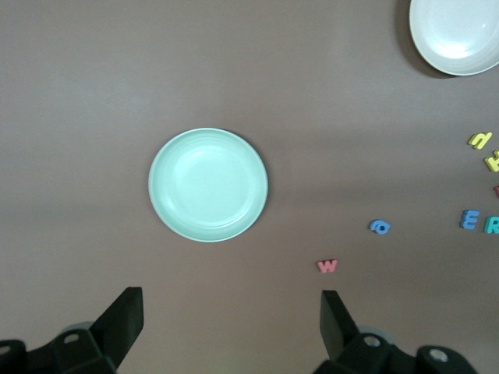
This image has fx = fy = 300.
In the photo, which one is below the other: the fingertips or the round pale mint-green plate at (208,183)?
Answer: In the photo, the fingertips are below the round pale mint-green plate at (208,183).
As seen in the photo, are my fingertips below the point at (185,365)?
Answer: No.
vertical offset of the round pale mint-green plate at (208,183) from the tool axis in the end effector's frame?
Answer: Shift 0.041 m up.
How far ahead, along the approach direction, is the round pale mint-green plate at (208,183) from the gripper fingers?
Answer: It's 0.378 m.
